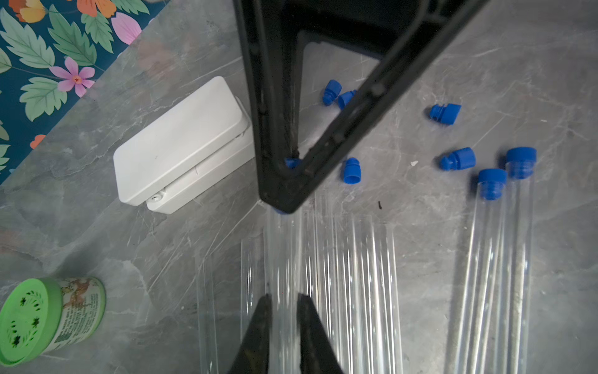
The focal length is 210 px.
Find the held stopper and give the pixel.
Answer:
[291,164]

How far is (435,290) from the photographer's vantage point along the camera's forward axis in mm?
158

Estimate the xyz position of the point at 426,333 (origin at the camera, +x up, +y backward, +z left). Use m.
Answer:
(-0.099, -0.152, -0.100)

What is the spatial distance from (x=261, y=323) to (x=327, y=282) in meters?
0.11

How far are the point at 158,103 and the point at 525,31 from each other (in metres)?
0.42

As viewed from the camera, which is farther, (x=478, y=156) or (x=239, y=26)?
(x=478, y=156)

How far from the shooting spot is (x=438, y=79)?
0.658 ft

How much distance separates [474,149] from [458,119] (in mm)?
29

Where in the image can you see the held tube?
[284, 258]

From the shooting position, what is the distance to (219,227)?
22.2cm

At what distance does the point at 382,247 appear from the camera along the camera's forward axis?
175 mm

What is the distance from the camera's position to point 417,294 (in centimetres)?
16.0

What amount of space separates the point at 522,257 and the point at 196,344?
27.3 cm

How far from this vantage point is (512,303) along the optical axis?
0.473 feet

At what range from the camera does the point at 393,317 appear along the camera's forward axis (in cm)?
16.0

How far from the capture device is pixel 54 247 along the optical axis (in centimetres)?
28.2

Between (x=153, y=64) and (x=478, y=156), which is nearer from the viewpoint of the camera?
(x=478, y=156)

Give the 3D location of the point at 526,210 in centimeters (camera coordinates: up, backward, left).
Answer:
(-1.6, -15.6, -17.7)

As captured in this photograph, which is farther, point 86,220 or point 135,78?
point 135,78
